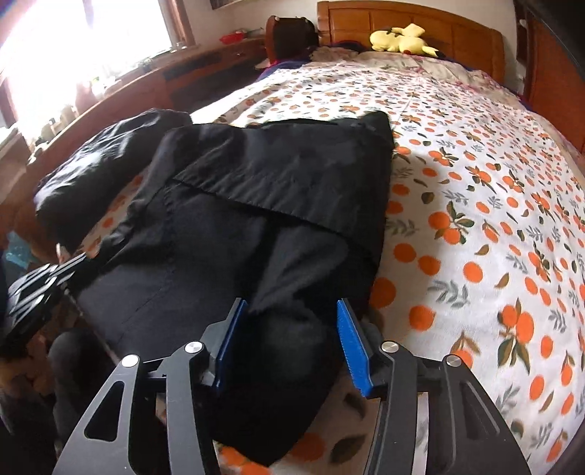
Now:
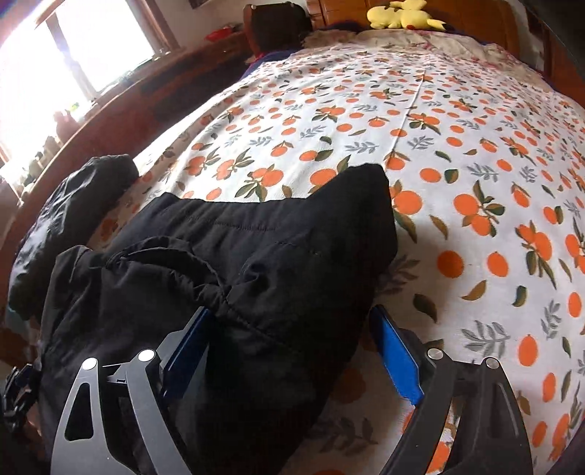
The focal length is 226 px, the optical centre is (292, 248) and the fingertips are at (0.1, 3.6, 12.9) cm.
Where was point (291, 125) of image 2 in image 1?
[325, 113]
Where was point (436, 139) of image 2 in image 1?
[418, 128]
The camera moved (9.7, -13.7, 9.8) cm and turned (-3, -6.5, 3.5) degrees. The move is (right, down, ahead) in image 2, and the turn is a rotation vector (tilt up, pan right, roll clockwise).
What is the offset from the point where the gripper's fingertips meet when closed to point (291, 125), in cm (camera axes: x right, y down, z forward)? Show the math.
Same point in image 1: (325, 113)
Lens distortion: too large to triangulate
Estimated depth ≈ 28.5 cm
Right of the camera ≈ -0.1 cm
Down from the camera ≈ -17.3 cm
Offset = (right, down, depth) - fingertips = (-0.1, -17.3, 28.5) - (0.1, 3.6, 12.9) = (-0.2, -20.9, 15.6) cm
Would closing now pinch that exact spot? no
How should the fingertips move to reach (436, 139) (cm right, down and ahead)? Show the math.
Same point in image 1: (418, 128)
Lens distortion: too large to triangulate
Estimated depth ≈ 19.4 cm
Right of the camera ≈ 16.3 cm
Down from the camera ≈ -12.3 cm
Offset = (right, down, depth) - fingertips = (16.3, -12.3, 19.4) - (0.1, 3.6, 12.9) = (16.2, -15.9, 6.5) cm
Would closing now pinch that exact spot? no
